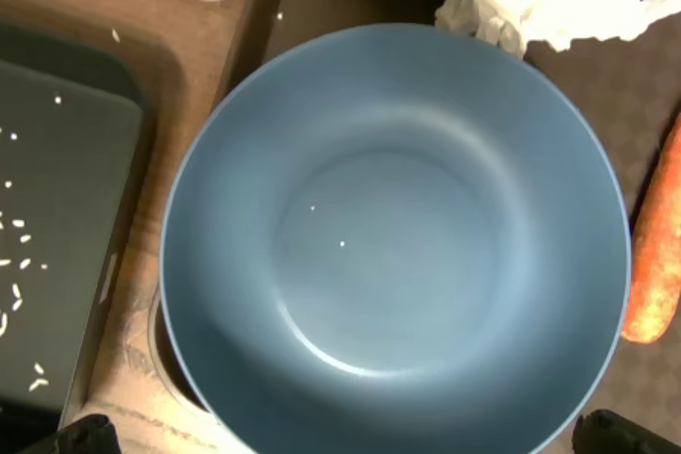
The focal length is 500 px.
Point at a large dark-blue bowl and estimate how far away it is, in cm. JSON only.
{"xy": [395, 248], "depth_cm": 25.3}
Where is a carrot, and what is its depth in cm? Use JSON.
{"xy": [663, 231], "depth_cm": 24.4}
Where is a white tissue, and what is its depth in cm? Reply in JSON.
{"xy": [514, 18], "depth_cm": 23.5}
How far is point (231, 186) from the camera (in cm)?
22.2
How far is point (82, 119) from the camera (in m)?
0.236
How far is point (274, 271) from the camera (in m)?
0.245
